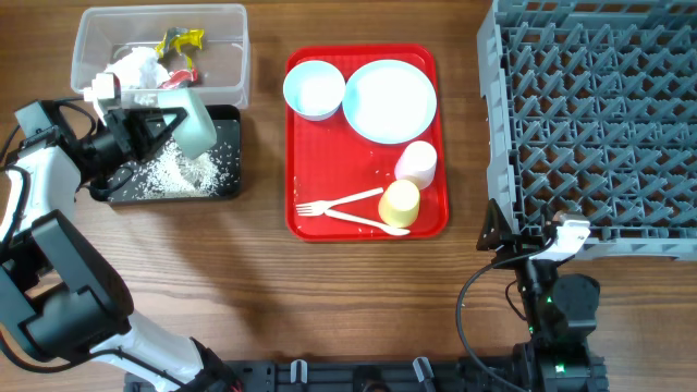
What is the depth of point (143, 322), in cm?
58.5
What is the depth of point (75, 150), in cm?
64.5
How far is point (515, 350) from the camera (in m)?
0.73
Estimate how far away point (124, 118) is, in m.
0.70
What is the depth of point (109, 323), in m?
0.49
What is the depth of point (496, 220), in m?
0.72
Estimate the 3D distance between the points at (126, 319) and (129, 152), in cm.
27.2
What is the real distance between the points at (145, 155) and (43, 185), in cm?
21.8
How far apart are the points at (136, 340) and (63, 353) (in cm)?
7.6
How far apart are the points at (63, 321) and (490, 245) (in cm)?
53.8
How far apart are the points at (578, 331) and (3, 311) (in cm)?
61.2
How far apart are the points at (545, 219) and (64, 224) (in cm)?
66.2
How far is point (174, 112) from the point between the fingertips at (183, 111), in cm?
1.4
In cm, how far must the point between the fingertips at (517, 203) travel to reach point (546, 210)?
4.9
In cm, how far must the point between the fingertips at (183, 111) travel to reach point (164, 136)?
5.0
